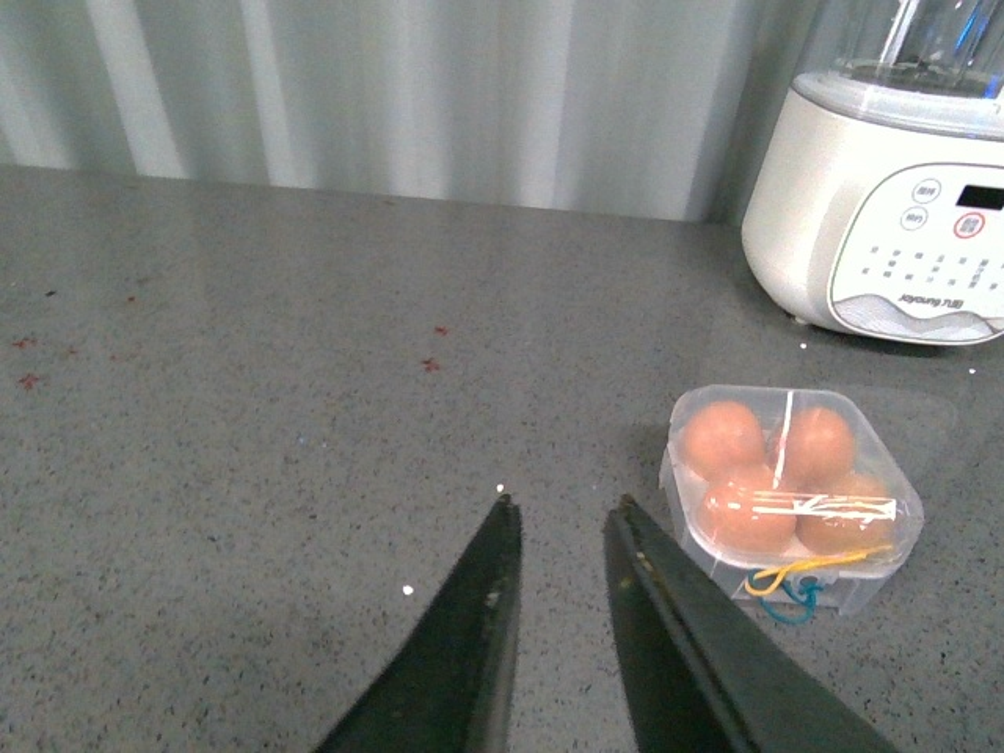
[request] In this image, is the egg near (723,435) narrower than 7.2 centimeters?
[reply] Yes.
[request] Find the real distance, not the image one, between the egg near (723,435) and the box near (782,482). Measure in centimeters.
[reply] 3.7 centimeters.
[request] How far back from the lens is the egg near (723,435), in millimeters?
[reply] 308 millimeters.
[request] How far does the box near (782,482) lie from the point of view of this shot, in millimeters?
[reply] 280 millimeters.
